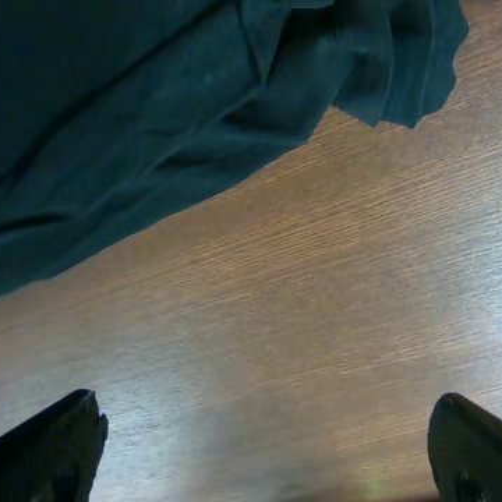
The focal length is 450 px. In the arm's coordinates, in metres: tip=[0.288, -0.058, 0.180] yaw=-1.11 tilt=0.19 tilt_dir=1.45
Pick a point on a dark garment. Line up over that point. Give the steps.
Dark garment: at (35, 124)
Where the gripper would land: (318, 208)
Error right in the picture: about -0.178 m
Error up in the picture: about 0.048 m
Picture right, in the arm's axes = (cos(yaw), sin(yaw)) = (cos(-1.11), sin(-1.11)) = (0.445, -0.896)
Picture up, in the arm's axes = (-sin(yaw), cos(yaw)) = (0.896, 0.445)
Move = error right * picture right + error up * picture up = -0.178 * (0.445, -0.896) + 0.048 * (0.896, 0.445) = (-0.036, 0.181) m
Goal = tip + move = (0.288, -0.058) + (-0.036, 0.181) = (0.252, 0.123) m
Length of the move = sqrt((-0.036)^2 + 0.181^2) = 0.185 m
Already lined up (within 0.02 m)? 0.185 >= 0.02, so no
